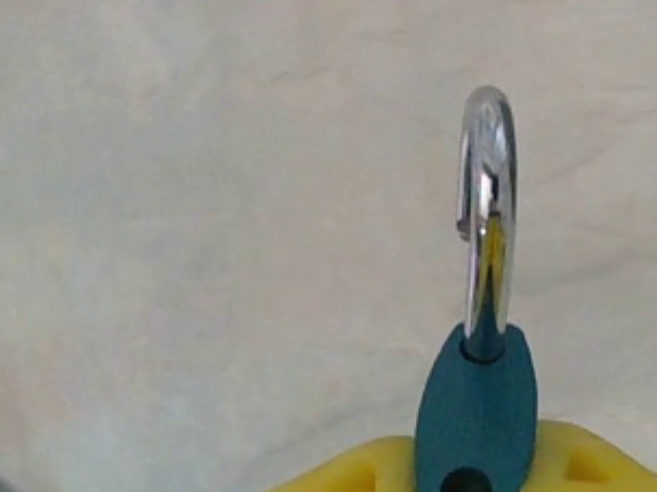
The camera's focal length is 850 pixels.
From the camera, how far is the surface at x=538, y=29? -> 0.217 meters
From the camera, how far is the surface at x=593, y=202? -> 0.216 meters
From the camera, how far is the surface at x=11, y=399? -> 0.455 meters
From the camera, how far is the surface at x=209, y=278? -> 0.331 meters
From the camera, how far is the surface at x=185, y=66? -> 0.320 meters
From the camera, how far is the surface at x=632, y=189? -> 0.208 meters
